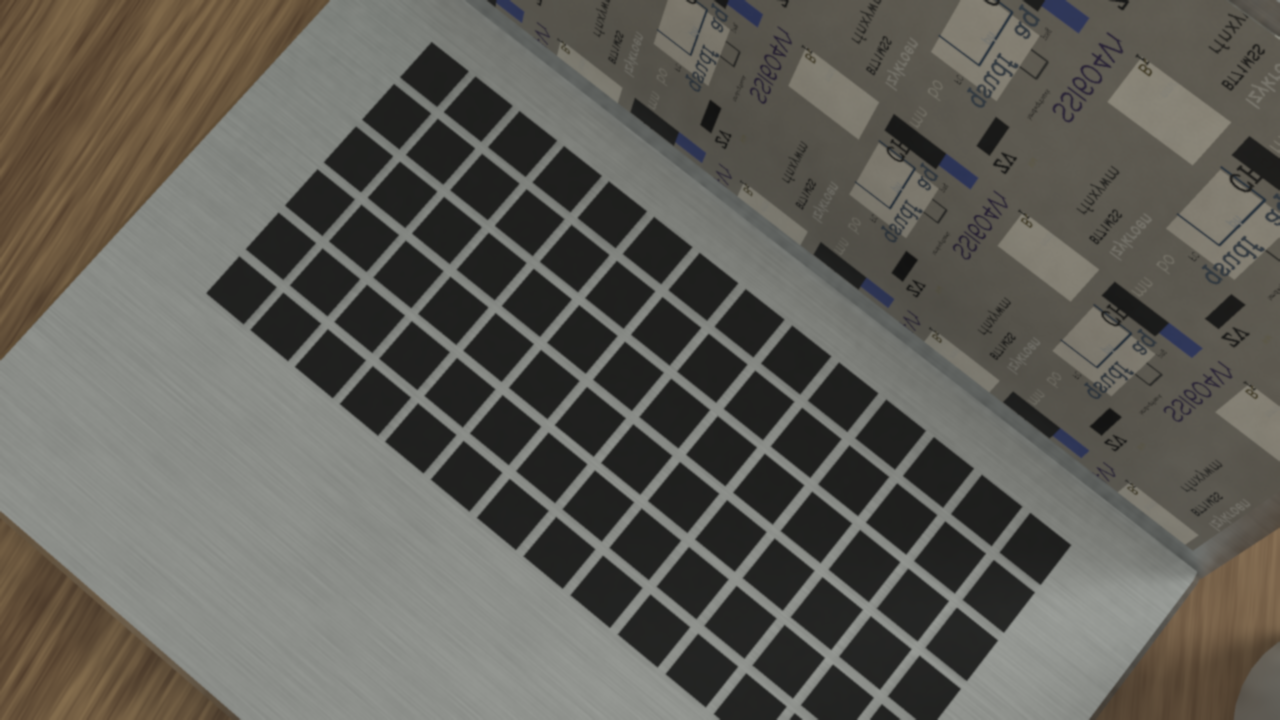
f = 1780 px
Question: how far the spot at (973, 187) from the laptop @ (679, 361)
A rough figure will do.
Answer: 12 centimetres.

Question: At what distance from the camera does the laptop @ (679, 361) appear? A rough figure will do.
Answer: 57 centimetres.

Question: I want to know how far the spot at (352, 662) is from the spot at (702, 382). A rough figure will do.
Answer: 14 centimetres.

